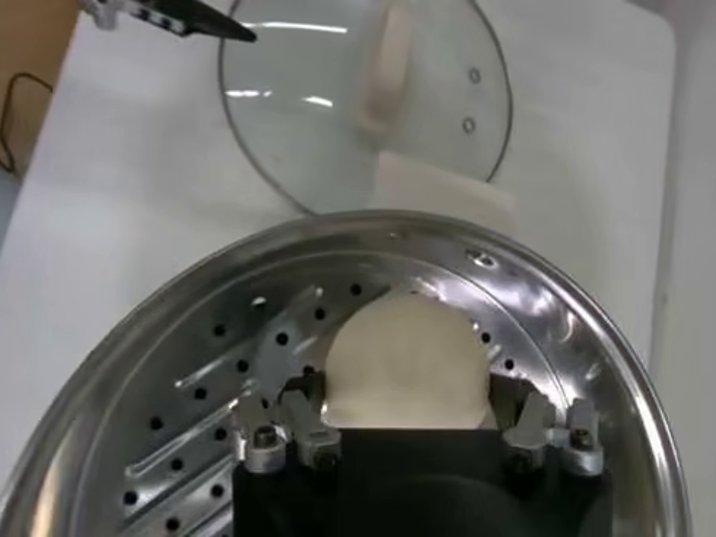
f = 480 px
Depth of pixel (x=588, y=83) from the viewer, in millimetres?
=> 505 millimetres
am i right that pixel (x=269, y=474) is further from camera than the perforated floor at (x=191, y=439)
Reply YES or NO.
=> NO
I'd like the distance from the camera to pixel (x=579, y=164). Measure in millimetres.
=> 490 millimetres
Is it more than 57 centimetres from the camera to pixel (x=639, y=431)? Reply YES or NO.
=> NO
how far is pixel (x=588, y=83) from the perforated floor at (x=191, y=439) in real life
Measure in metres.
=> 0.511 metres
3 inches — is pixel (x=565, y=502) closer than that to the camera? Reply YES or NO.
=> NO
